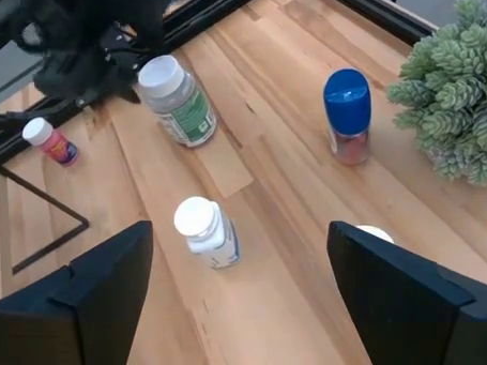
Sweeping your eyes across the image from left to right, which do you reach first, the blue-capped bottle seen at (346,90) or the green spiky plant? the blue-capped bottle
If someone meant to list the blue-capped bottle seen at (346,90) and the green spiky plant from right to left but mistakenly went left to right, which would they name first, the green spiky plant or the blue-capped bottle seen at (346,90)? the blue-capped bottle
